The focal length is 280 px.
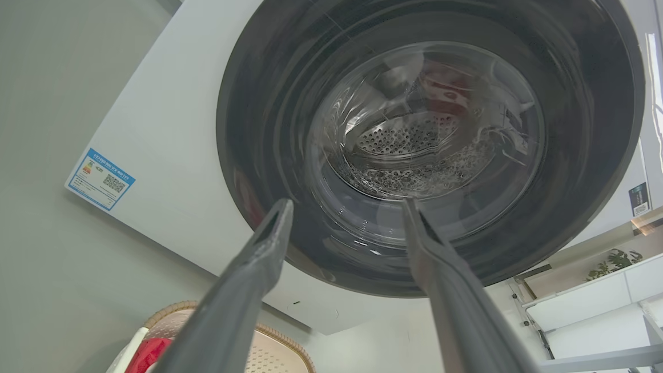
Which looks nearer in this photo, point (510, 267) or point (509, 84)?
point (509, 84)

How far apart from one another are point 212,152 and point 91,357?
328mm

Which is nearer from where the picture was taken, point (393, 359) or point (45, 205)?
point (45, 205)

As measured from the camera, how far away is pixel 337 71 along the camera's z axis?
30.8 centimetres

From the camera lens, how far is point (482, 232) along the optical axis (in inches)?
16.36

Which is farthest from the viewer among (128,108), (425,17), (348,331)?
(348,331)

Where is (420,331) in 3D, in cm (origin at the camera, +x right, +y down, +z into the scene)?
(38.2, 62.4, 115.6)

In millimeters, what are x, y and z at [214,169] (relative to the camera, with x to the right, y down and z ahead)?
(-164, -23, 402)

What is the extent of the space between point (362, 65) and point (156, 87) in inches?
9.65

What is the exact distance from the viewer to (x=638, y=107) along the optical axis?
25.3 centimetres

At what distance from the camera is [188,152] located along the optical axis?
1.277 feet

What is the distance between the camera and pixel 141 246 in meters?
0.51

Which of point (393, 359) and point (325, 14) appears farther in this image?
point (393, 359)

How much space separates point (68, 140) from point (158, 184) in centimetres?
23.0

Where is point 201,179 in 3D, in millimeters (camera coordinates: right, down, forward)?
(-189, -10, 415)

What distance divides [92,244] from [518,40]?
0.64m

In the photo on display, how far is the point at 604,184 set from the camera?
12.40 inches

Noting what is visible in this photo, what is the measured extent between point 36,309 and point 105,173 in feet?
0.66

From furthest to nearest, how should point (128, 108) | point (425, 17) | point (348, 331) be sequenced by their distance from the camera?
point (348, 331), point (128, 108), point (425, 17)

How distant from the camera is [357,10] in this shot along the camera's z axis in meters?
0.26

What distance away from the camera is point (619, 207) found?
358 millimetres

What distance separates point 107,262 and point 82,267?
35mm

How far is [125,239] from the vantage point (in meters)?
0.49
